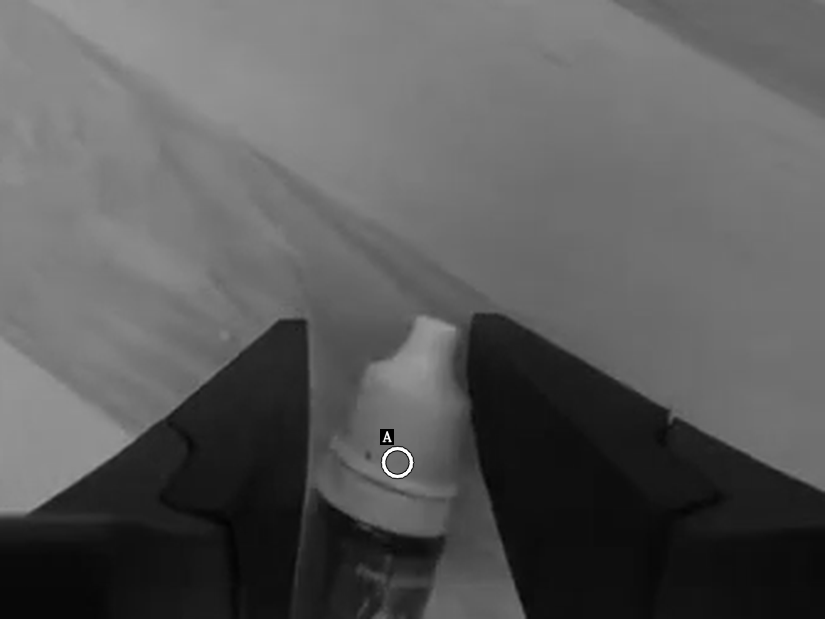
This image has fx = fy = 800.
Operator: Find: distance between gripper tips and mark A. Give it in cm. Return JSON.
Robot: {"value_cm": 1.7}
